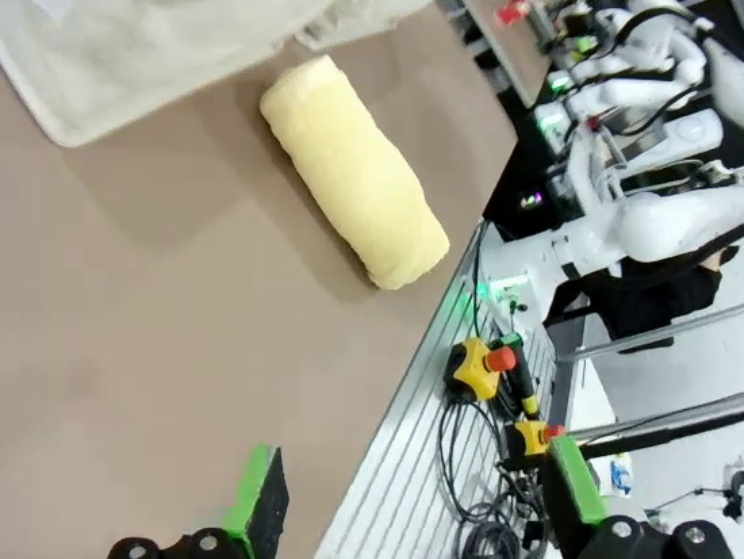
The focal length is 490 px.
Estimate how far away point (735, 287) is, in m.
2.55
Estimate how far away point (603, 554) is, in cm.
9.1
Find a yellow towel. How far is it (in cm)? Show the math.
Pixel: (359, 176)
Edge pixels: (315, 199), (394, 147)
Size in the image = √((394 − 315)² + (199 − 147)²) = 95 px
Physical size ≈ 8.2 cm
Depth = focal length × physical size / size in the image = 490 × 8.2 / 95 = 42.3 cm
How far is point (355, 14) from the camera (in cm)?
45.1
